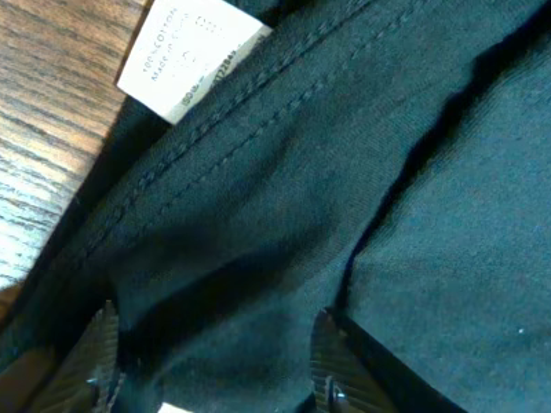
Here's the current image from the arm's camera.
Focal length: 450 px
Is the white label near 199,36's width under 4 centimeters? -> yes
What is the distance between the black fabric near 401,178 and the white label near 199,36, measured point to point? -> around 6.1 centimeters
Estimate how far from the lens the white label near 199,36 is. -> around 9.2 centimeters
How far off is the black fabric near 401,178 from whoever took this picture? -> around 11.2 centimeters
